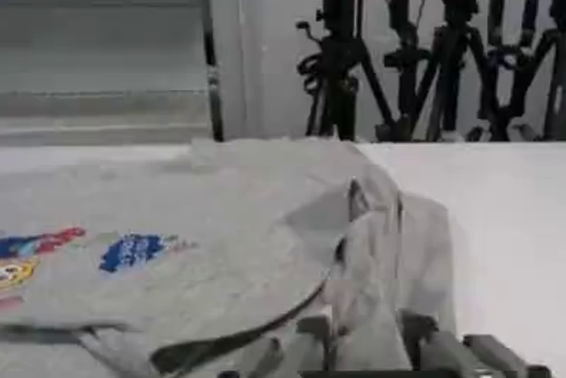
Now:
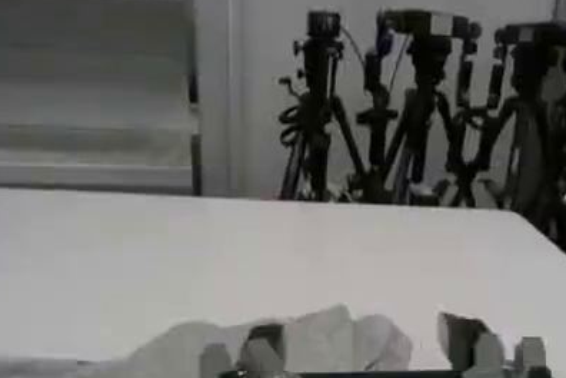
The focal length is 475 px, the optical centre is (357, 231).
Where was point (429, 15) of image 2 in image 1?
out of view
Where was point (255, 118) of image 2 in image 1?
[271, 71]
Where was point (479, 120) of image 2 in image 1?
[512, 60]
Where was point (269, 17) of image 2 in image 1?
out of view
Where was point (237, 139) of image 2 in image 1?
[252, 94]
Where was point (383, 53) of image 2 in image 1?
out of view
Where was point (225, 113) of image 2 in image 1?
[238, 65]
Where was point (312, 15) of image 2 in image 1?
out of view
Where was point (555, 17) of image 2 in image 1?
out of view
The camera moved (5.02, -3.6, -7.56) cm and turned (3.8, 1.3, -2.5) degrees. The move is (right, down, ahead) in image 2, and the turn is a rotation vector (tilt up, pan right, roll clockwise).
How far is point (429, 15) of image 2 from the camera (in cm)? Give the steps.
Same point in image 1: out of view, so can't triangulate
Depth ~ 109.1 cm
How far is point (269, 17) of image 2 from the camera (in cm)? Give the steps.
Same point in image 1: out of view, so can't triangulate
Depth ~ 142.9 cm
